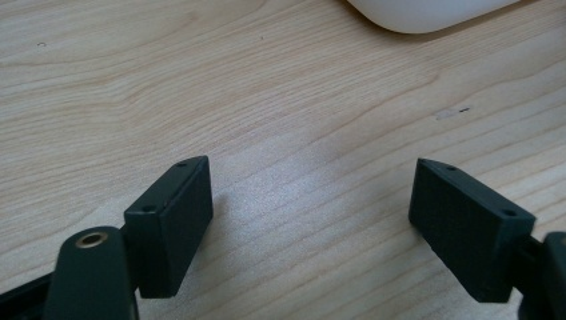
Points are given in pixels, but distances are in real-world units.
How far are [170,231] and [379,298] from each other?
68mm

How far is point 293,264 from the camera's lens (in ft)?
0.318

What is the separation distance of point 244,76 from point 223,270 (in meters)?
0.086

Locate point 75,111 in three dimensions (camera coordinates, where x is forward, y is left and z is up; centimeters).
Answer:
(12.6, 9.1, 2.2)

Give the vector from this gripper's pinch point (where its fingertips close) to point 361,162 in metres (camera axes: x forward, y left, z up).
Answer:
(0.002, -0.021, 0.007)

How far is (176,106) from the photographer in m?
0.128

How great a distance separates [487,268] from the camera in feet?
0.207

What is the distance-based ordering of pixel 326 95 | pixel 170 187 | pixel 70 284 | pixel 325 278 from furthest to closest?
1. pixel 326 95
2. pixel 325 278
3. pixel 170 187
4. pixel 70 284

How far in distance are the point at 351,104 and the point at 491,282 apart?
0.085 m

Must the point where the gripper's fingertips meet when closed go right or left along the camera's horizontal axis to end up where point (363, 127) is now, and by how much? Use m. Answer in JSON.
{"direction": "right", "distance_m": 0.025}

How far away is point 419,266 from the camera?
0.316ft

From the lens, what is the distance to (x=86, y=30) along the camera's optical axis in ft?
0.498

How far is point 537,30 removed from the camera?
0.154 m

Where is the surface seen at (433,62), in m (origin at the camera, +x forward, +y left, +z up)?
(0.143, -0.074, 0.049)

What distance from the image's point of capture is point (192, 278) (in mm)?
95

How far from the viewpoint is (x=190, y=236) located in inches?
2.98

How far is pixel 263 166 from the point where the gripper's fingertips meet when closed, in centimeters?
1.8

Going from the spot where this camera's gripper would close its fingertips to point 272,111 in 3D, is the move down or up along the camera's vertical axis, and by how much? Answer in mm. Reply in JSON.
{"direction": "up", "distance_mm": 29}

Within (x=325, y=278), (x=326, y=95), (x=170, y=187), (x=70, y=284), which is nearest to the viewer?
(x=70, y=284)

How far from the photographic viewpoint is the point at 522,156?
0.116m

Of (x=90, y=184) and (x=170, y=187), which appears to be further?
(x=90, y=184)

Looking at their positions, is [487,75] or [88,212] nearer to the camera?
[88,212]

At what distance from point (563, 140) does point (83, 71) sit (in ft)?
0.710

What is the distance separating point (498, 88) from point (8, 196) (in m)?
0.210

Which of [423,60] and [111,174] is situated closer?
[111,174]

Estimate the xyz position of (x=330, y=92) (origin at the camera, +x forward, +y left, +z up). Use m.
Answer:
(0.133, -0.022, 0.031)

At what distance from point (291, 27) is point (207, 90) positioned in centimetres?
5.9
